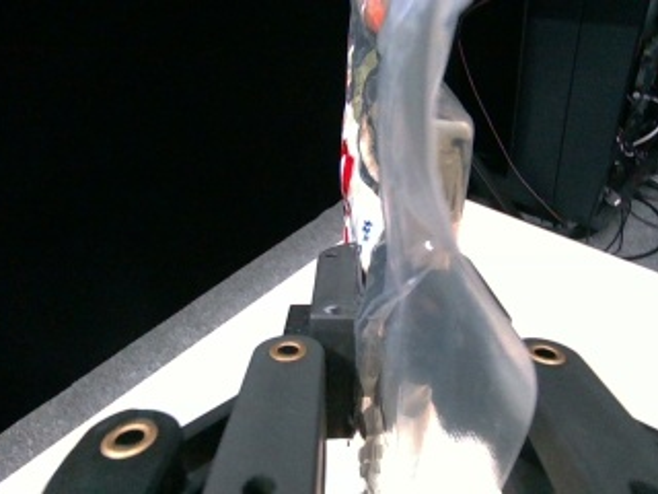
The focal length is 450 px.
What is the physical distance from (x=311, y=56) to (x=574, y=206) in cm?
86.5

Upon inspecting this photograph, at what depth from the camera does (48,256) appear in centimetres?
78.0

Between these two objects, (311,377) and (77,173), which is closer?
(311,377)

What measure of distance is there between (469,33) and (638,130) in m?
0.620

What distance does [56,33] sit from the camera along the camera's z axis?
0.671m

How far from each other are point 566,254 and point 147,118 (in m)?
0.713

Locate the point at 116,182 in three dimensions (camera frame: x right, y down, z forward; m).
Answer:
(-0.379, -0.115, 0.807)

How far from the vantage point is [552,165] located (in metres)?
1.249

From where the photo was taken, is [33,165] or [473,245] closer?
[473,245]

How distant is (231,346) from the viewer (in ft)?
0.933

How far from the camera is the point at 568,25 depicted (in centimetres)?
102.7

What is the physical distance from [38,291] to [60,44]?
1.346ft

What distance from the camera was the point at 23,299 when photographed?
0.779 meters

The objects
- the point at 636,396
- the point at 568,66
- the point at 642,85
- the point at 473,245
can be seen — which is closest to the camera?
the point at 636,396

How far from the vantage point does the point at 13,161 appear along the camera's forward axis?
0.694 metres

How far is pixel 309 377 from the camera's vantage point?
6.8 centimetres

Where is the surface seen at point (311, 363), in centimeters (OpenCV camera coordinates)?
(-0.3, 1.9, 7.1)

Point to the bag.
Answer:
(420, 299)
